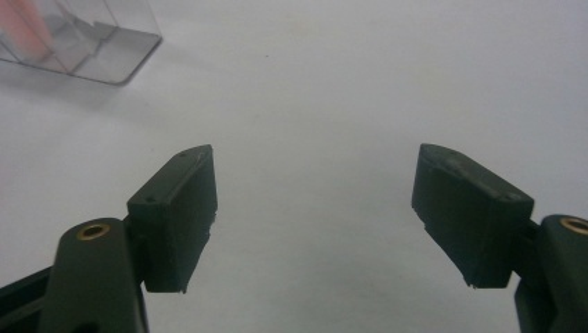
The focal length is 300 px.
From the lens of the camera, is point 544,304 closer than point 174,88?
Yes

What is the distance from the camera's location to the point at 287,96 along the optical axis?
20.2 cm

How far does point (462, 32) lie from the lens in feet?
0.77

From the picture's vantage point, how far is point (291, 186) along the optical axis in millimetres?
166

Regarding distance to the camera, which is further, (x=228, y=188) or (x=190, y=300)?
(x=228, y=188)

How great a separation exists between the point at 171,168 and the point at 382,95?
15.8 cm

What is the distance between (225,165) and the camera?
173mm

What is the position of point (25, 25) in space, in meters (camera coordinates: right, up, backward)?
(-0.160, 0.084, -0.180)

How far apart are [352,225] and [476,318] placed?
6.6 cm

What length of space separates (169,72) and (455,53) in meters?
0.21

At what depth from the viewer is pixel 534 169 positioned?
0.17 metres

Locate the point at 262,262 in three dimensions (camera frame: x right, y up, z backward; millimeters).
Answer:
(-15, -46, -144)

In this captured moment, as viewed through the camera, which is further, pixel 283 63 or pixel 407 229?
pixel 283 63

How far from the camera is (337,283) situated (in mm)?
139

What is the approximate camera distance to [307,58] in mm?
221

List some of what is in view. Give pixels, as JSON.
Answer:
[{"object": "clear box", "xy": [76, 42]}]

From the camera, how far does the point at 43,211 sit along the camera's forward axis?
0.521 ft

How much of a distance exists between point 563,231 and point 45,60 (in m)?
0.28
